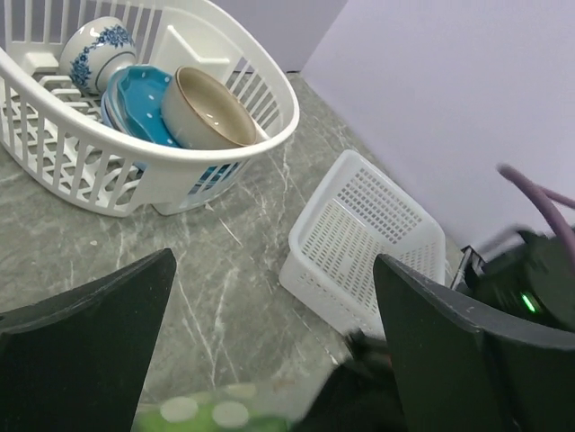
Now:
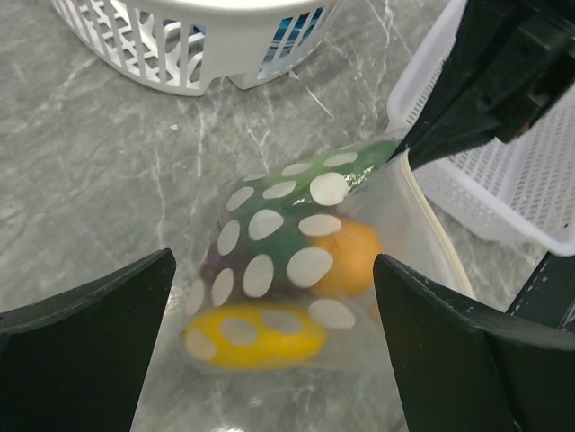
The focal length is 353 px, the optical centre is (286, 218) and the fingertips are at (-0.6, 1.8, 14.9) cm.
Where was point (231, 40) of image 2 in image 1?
[165, 177]
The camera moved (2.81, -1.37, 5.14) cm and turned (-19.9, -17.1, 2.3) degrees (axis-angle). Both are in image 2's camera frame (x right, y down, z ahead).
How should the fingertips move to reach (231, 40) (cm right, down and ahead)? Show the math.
Same point in image 1: (165, 177)
Lens distortion: small
Without the rotation = (165, 177) rotated by (19.9, 17.1, -2.3) degrees = (265, 51)
Disparity in x = 265 − 231 = 34 px
Pixels from centre = 265 − 286 = -21 px
Depth = (focal length × move right − pixels from centre × move ahead) ÷ disparity = (353 × 2.81 − (-21) × 5.14) ÷ 34 = (991.93 − (-107.94)) ÷ 34 = 1099.87 ÷ 34 = 32.3 cm
Right of the camera = (x − centre x) × depth ÷ focal length = (231 − 286) × 32.3 ÷ 353 = -5.0 cm
Down from the camera = (y − centre y) × depth ÷ focal length = (40 − 218) × 32.3 ÷ 353 = -16.3 cm
Offset = (right, down, depth) − fingertips = (-5.0, -16.3, 32.3) − (-0.6, 1.8, 14.9) = (-4.4, -18.1, 17.4) cm
Would the fingertips close on that exact spot? no
